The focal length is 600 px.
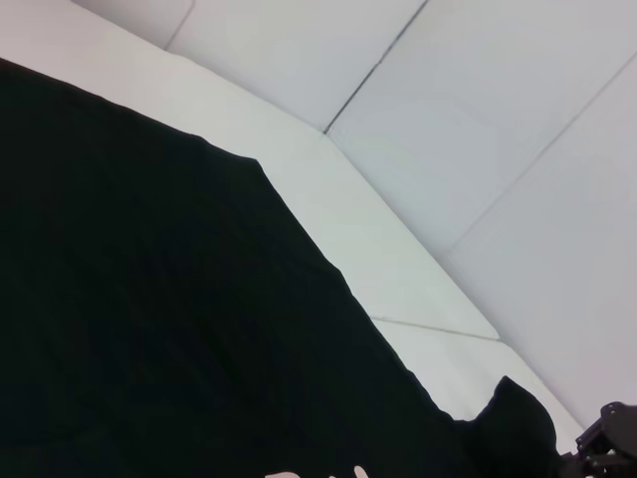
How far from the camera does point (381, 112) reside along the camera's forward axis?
1.185 meters

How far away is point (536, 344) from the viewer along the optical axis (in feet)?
3.110

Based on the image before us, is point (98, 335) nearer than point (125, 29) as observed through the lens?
Yes

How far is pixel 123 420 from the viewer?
1.085 feet

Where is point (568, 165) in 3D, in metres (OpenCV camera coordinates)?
(0.396, -0.119, 0.943)

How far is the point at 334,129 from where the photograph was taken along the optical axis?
4.115 feet

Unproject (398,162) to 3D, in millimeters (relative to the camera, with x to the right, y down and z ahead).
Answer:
(164, -151, 1147)

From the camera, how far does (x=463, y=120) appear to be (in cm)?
106.9

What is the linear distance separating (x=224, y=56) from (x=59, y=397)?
0.821 m

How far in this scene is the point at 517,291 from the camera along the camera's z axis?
977 millimetres

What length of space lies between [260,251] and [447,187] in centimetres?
55.7

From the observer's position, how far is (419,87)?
1.135m

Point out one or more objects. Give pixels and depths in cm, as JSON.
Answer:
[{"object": "shirt", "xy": [150, 300], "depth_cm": 43.0}]

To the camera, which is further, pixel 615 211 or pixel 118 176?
pixel 615 211

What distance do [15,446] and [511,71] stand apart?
0.960 meters

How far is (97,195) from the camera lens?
1.610ft

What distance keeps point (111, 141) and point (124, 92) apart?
14.7 cm

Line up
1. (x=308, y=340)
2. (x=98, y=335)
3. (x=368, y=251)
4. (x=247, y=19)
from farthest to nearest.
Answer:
(x=247, y=19), (x=368, y=251), (x=308, y=340), (x=98, y=335)
